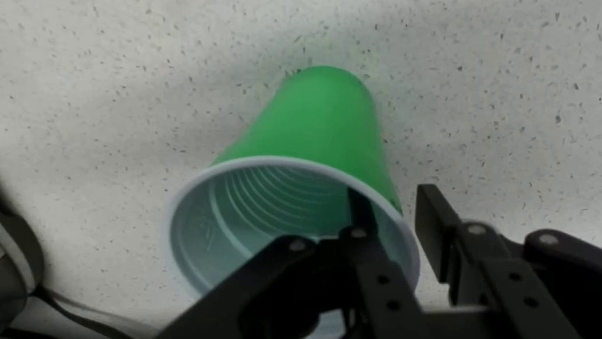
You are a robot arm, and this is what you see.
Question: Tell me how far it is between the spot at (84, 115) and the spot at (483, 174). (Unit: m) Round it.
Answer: Approximately 0.25 metres.

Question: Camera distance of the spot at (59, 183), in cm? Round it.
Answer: Approximately 32 centimetres.

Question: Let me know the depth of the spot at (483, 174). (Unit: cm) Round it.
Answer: Approximately 25 centimetres.

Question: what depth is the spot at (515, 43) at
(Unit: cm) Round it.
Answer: Approximately 21 centimetres.

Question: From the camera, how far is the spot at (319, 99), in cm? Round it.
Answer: Approximately 18 centimetres.

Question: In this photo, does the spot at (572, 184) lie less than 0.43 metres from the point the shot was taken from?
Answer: Yes.

